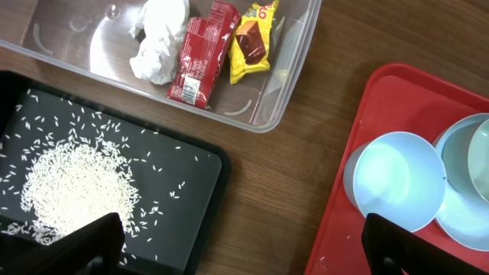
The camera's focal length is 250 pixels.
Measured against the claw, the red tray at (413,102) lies right.
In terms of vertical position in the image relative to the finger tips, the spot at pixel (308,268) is further down.
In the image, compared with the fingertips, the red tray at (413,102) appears higher.
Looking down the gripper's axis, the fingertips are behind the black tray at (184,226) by 6 inches.
